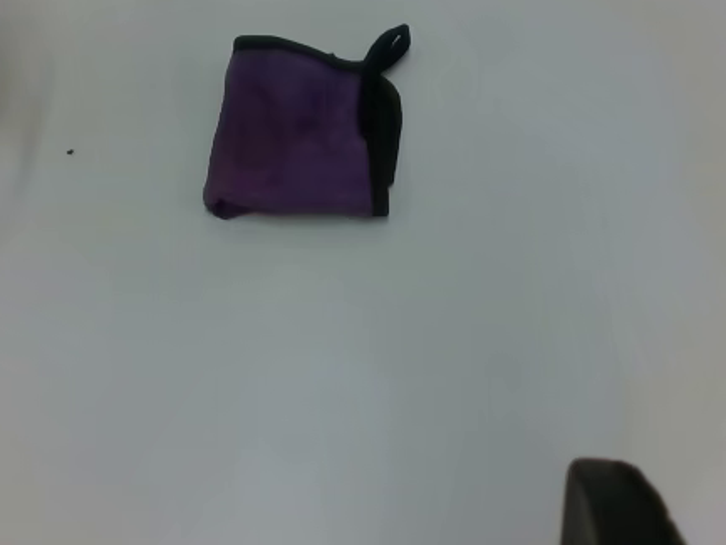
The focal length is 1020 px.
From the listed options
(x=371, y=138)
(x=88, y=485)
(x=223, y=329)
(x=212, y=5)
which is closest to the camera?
(x=88, y=485)

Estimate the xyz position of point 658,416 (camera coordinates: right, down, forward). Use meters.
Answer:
(0.143, 0.070, 0.511)

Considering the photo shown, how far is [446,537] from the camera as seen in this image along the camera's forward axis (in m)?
0.476

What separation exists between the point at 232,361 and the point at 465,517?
0.137 m

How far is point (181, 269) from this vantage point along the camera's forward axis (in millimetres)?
544

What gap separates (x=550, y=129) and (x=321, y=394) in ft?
0.703

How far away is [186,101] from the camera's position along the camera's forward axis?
1.979ft

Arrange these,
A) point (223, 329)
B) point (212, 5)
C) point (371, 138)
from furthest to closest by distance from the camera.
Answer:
point (212, 5) → point (371, 138) → point (223, 329)

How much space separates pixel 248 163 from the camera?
554mm

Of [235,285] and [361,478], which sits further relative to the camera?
[235,285]

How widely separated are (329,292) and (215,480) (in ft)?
0.381

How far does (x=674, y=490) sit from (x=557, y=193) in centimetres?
17.3

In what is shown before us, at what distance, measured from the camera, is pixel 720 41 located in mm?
639

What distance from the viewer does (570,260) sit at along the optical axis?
1.819ft

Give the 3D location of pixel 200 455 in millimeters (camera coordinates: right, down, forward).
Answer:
(-79, 88, 491)

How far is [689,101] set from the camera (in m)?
0.614

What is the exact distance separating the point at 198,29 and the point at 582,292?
286 millimetres

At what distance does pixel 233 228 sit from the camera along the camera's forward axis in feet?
1.831

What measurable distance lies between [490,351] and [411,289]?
0.053 m

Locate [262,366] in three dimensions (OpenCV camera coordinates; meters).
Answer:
(-0.051, 0.048, 0.516)

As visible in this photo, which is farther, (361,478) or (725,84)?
(725,84)

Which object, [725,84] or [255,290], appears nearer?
[255,290]

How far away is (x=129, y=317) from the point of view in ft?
1.730
